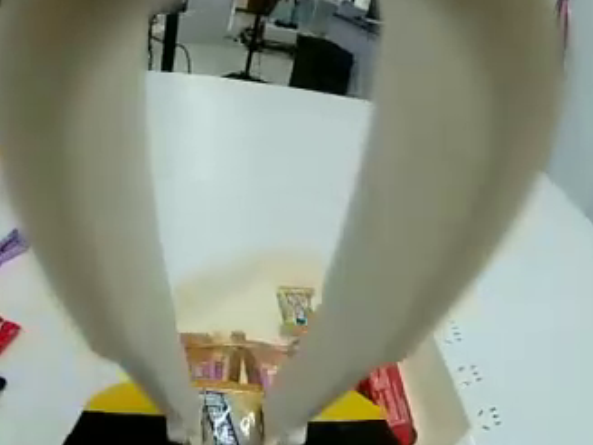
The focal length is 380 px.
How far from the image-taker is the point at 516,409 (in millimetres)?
254

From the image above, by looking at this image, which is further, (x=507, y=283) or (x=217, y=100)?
(x=217, y=100)

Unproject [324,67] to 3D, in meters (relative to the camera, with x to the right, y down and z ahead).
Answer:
(0.225, -1.071, 2.522)

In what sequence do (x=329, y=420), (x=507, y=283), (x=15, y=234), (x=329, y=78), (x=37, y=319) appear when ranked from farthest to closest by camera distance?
1. (x=329, y=78)
2. (x=507, y=283)
3. (x=15, y=234)
4. (x=37, y=319)
5. (x=329, y=420)

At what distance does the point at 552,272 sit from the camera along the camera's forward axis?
444 mm

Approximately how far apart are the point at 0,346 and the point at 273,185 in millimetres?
311

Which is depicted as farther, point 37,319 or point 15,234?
point 15,234

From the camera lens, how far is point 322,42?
2.53 m

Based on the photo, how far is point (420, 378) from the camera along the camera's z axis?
233mm

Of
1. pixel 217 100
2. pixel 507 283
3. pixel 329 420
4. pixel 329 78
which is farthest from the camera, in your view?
pixel 329 78

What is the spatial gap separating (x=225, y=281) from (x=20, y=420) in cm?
17.9

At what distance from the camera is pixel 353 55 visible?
2470 mm

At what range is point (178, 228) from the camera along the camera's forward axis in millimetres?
319

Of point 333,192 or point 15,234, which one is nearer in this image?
point 15,234

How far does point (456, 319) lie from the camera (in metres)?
0.32

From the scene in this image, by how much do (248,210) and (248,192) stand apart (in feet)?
0.10

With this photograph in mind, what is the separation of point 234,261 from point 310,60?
8.422ft

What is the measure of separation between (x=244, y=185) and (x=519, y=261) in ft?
1.19

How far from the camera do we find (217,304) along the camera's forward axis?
262 mm

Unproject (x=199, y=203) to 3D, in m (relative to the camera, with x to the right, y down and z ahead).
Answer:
(-0.092, -0.018, 0.356)

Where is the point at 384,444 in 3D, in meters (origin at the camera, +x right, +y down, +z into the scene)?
(0.022, 0.050, 0.075)

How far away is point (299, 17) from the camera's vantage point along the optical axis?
3.67 m

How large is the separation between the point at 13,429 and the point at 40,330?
0.07m
